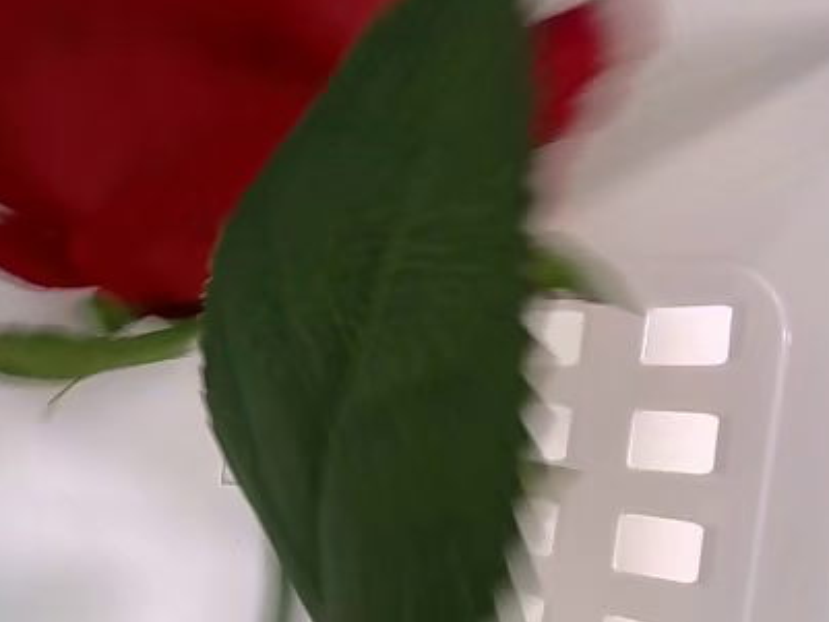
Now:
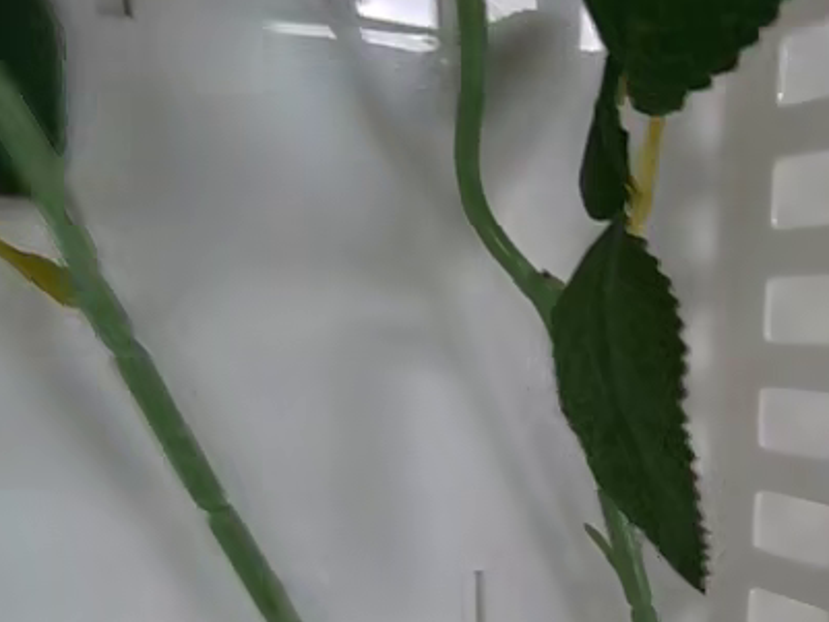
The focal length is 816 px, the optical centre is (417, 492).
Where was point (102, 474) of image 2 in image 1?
out of view
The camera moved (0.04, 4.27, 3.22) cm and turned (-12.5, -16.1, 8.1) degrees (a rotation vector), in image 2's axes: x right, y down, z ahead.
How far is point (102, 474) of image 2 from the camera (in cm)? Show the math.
Same point in image 1: out of view, so can't triangulate
Depth ≈ 13.9 cm
